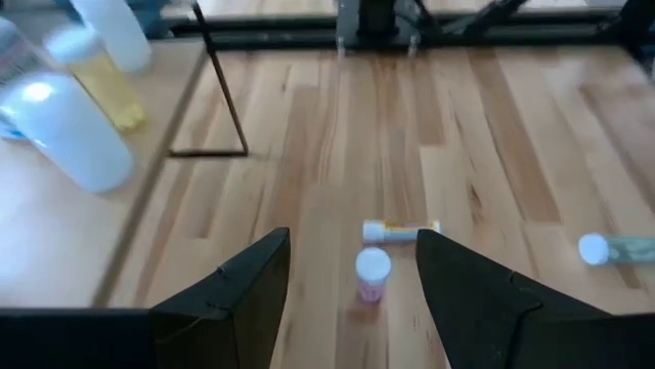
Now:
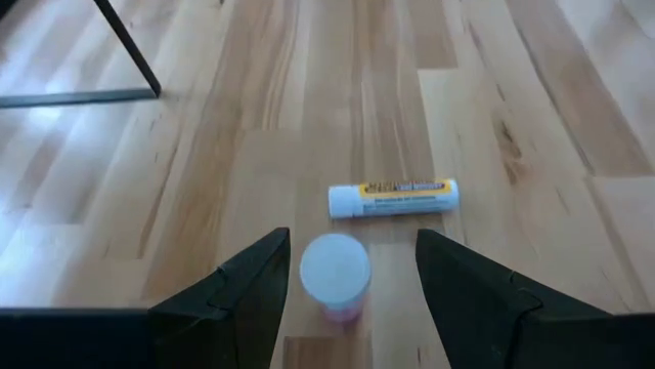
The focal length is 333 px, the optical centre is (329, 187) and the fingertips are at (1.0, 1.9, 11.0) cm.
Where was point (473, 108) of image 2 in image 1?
[454, 174]
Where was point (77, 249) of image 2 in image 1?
[207, 255]
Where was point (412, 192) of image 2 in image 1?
[414, 227]
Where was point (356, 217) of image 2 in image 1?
[379, 242]
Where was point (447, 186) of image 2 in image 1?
[434, 224]
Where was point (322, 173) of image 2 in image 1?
[357, 212]
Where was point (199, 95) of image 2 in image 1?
[274, 157]
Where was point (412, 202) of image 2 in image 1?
[413, 234]
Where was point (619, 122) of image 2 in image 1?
[545, 188]
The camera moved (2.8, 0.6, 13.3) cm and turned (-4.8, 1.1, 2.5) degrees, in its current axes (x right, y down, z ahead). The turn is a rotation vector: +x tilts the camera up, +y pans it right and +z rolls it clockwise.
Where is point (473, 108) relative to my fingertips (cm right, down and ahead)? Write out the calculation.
Same point in image 1: (454, 174)
Lens distortion: small
Without the rotation = (454, 174) rotated by (4.8, -1.1, -2.5) degrees = (446, 141)
Shift in y = 141 - 108 = 33 px
Pixels from centre = 141 - 187 = -46 px
Depth = (focal length * move down - pixels from centre * move ahead) / shift = (333 * 0.6 - (-46) * 13.3) / 33 = (199.8 - (-611.8)) / 33 = 811.6 / 33 = 24.6 cm
Right of the camera = (x - centre x) * depth / focal length = (473 - 329) * 24.6 / 333 = 10.6 cm
Down from the camera = (y - centre y) * depth / focal length = (108 - 187) * 24.6 / 333 = -5.8 cm
Offset = (right, down, depth) - fingertips = (10.6, -5.8, 24.6) - (1.0, 1.9, 11.0) = (9.6, -7.7, 13.6) cm
Between the fingers? no
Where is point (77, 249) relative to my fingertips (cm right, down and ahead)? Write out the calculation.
Same point in image 1: (207, 255)
Lens distortion: small
Without the rotation = (207, 255) rotated by (4.8, -1.1, -2.5) degrees = (204, 232)
Shift in x = 204 - 77 = 127 px
Pixels from centre = 204 - 329 = -125 px
Depth = (focal length * move right - pixels from centre * move ahead) / shift = (333 * 2.8 - (-125) * 13.3) / 127 = (932.4 - (-1662.5)) / 127 = 2594.9 / 127 = 20.4 cm
Right of the camera ≈ -15.7 cm
Down from the camera ≈ 3.9 cm
Offset = (right, down, depth) - fingertips = (-15.7, 3.9, 20.4) - (1.0, 1.9, 11.0) = (-16.7, 2.0, 9.4) cm
Between the fingers? no
